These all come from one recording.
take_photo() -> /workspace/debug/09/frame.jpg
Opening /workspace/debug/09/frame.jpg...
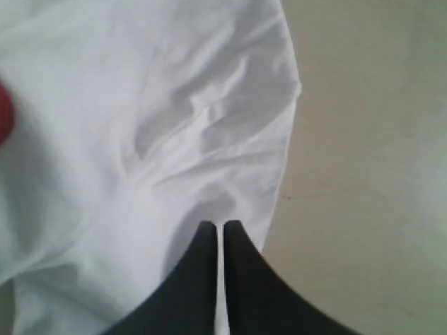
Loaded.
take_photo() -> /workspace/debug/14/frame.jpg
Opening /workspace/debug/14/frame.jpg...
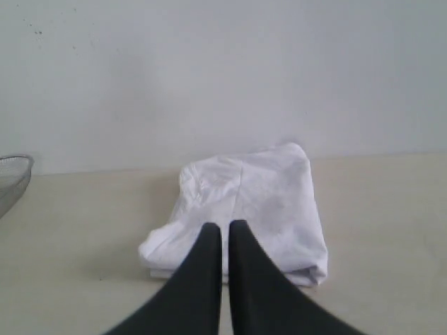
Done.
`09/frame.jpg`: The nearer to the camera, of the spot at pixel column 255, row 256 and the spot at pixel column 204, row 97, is the spot at pixel column 255, row 256.
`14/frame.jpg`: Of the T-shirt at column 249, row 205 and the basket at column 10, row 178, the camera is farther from the basket.
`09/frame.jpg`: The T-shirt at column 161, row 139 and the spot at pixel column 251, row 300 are 5.6 inches apart.
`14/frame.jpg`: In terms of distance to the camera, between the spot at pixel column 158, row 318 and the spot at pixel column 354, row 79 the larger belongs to the spot at pixel column 354, row 79.
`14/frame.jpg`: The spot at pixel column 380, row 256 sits 16.7 inches from the camera.
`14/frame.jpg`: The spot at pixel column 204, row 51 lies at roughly 23.7 inches from the camera.
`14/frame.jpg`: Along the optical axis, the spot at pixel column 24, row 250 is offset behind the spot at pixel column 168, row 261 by 5.5 inches.
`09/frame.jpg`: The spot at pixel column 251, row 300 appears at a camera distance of 2.9 inches.
